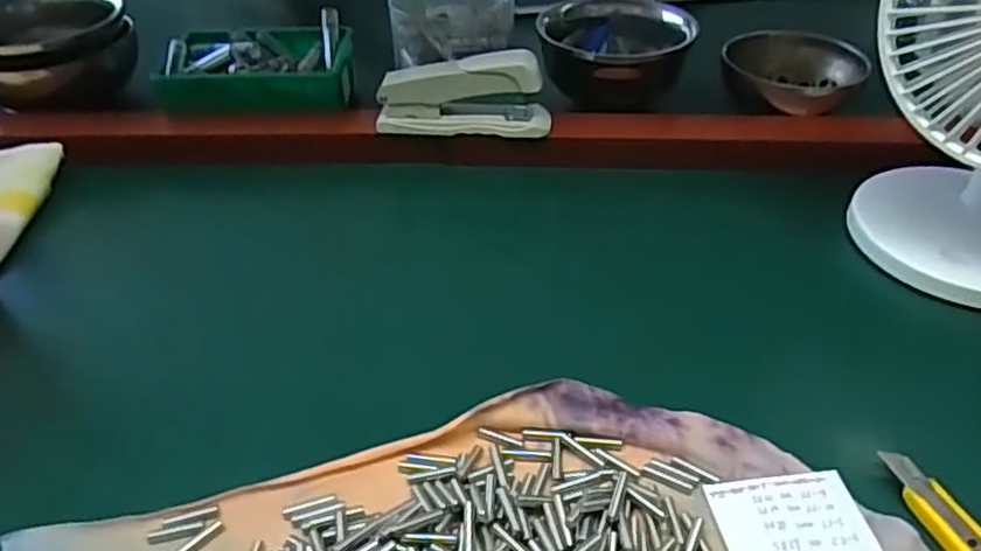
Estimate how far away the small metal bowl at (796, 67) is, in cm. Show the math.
Endpoints: (720, 56), (871, 71)
Physical span ≈ 12.0 cm
Apparent span = sqrt((871 - 720)^2 + (71 - 56)^2) = 152 px
Focal length ≈ 730 px
Depth = focal length * physical span / apparent span = 730 * 12.0 / 152 = 57.6 cm
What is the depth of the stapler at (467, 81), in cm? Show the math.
Endpoints: (375, 121), (552, 121)
Physical span ≈ 12.6 cm
Apparent span = 552 - 375 = 177 px
Depth = focal length * physical span / apparent span = 730 * 12.6 / 177 = 52.0 cm
